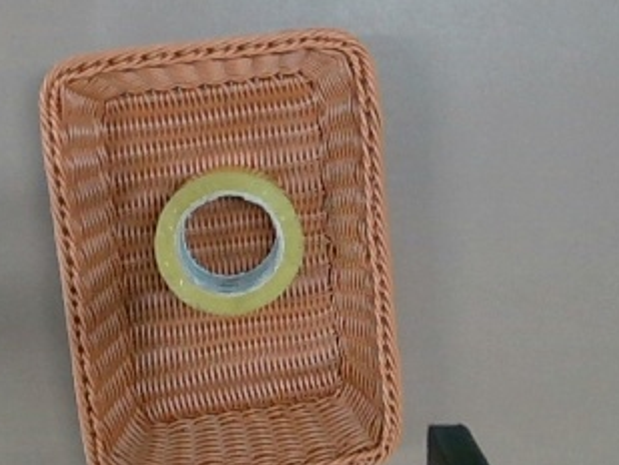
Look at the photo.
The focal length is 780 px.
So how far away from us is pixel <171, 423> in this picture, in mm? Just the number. 661
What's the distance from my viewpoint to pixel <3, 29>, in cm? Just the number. 58
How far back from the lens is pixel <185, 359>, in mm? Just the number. 652
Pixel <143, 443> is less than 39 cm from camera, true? no
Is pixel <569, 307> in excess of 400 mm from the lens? yes
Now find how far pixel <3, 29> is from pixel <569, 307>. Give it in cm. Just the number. 52
